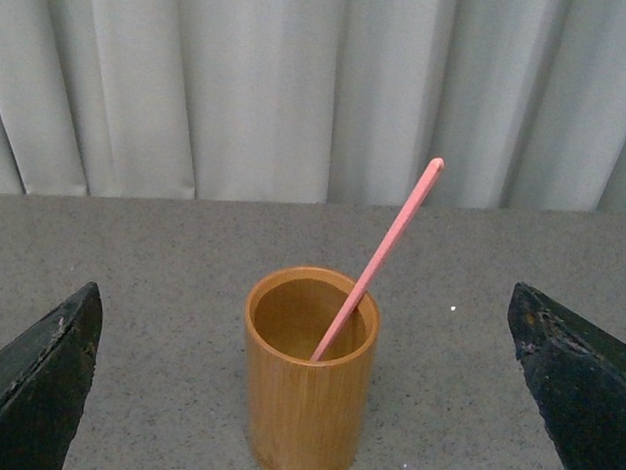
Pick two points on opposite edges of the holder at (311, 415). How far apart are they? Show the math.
Physical size ≈ 7.3 cm
Edge pixels: (248, 372), (369, 372)
Size in the image = 369 - 248 = 121 px
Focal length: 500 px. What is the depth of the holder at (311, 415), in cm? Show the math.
Depth = focal length × physical size / size in the image = 500 × 7.3 / 121 = 30.2 cm
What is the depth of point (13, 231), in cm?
58.2
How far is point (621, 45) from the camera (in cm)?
54.0
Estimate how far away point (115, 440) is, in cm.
36.4
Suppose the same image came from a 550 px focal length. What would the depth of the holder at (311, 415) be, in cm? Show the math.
Depth = focal length × physical size / size in the image = 550 × 7.3 / 121 = 33.2 cm
